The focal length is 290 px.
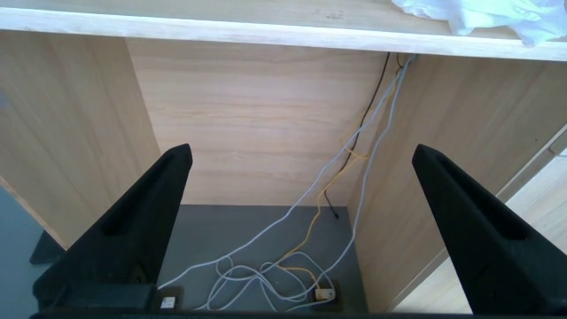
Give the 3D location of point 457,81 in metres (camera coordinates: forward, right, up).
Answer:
(0.615, 0.355, 0.175)

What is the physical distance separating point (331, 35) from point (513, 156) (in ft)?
1.33

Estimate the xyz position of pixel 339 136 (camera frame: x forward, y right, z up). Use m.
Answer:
(1.019, 0.189, 0.099)

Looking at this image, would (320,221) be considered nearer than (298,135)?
No

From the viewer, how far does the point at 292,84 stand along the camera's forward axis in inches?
34.50

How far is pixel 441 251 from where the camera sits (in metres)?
0.65

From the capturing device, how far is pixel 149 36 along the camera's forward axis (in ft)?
0.80

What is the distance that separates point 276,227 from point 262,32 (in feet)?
3.42

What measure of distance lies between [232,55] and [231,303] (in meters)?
0.81

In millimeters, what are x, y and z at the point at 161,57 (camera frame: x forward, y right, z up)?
(803, -329, 293)

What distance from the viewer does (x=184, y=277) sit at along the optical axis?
1078 millimetres

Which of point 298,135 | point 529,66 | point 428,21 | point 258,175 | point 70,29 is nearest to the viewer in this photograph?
point 70,29

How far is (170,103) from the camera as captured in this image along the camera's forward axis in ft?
2.98

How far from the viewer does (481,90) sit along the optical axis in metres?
0.55

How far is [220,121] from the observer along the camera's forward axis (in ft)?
3.17

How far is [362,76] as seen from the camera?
86.0cm

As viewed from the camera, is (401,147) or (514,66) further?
(401,147)

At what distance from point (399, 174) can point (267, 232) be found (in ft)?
1.92

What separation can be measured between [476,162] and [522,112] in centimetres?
12.0

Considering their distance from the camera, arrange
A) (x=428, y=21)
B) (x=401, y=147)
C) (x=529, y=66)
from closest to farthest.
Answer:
1. (x=428, y=21)
2. (x=529, y=66)
3. (x=401, y=147)

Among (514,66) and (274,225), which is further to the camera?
(274,225)

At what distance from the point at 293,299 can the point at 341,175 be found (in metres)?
0.48

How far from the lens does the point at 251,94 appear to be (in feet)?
2.94
